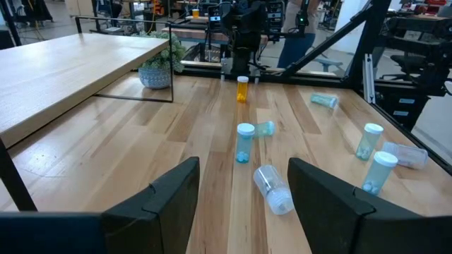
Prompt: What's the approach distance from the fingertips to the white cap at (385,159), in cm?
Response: The white cap at (385,159): 17.3 centimetres.

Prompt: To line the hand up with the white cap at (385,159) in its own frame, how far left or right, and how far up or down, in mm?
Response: The gripper should go 199 millimetres right and 85 millimetres down.

